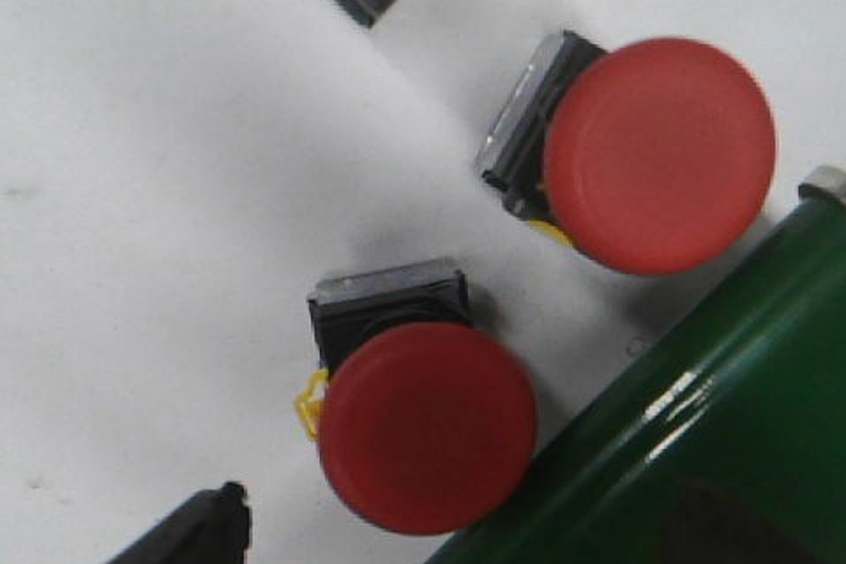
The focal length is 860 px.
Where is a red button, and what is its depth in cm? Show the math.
Location: (661, 140)
Edges: (659, 39), (659, 273)
Apparent span = 273 - 39 = 234 px
True span ~ 3.7 cm
Depth = focal length * true span / apparent span = 860 * 3.7 / 234 = 13.6 cm
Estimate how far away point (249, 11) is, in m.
0.196
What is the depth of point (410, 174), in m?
0.211
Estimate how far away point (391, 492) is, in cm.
14.9
